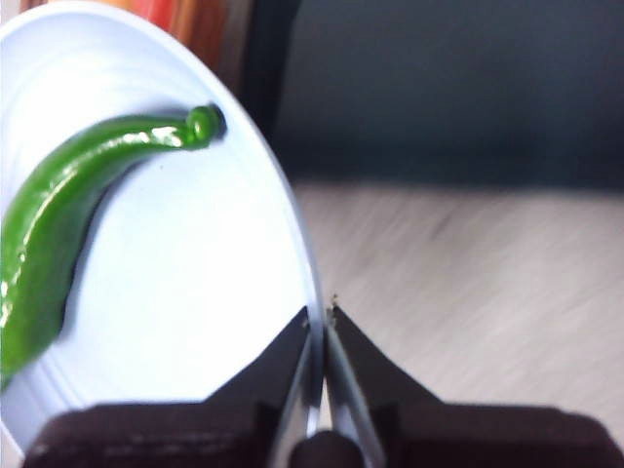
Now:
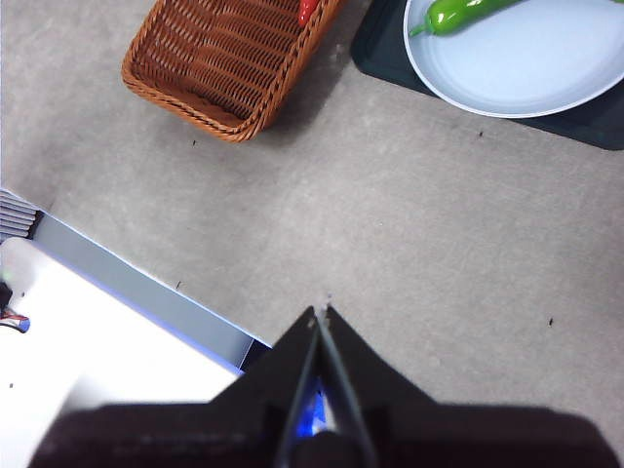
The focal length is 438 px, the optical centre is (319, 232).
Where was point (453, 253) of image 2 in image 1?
hidden
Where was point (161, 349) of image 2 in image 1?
out of view
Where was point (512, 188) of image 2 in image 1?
[513, 306]
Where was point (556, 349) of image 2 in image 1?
out of view
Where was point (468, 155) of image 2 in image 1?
[429, 266]
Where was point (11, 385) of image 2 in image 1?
out of view
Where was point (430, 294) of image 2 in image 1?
out of view
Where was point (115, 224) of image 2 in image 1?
hidden
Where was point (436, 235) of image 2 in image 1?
hidden
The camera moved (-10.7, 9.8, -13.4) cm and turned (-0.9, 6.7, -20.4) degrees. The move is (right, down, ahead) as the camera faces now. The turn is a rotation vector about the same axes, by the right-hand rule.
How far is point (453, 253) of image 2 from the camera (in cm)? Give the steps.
Same point in image 1: hidden, so can't triangulate
Depth ~ 37.5 cm
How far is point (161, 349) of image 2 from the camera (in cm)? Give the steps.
Same point in image 1: out of view, so can't triangulate
Depth ~ 45.3 cm
